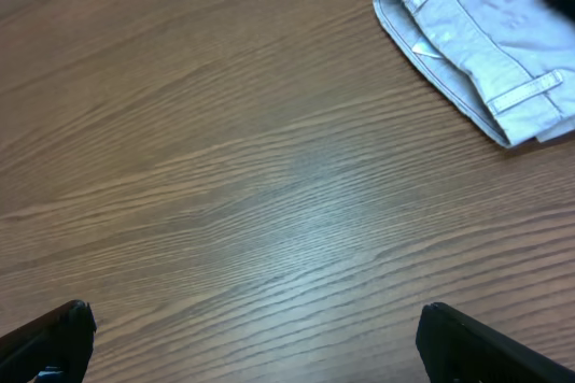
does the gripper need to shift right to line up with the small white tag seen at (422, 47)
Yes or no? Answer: yes
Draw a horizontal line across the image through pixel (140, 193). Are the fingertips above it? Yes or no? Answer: no
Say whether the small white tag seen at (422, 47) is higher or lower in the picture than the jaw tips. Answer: higher
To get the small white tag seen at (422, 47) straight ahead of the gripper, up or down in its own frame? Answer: up
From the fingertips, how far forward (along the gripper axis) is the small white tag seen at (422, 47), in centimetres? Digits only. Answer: 32.0
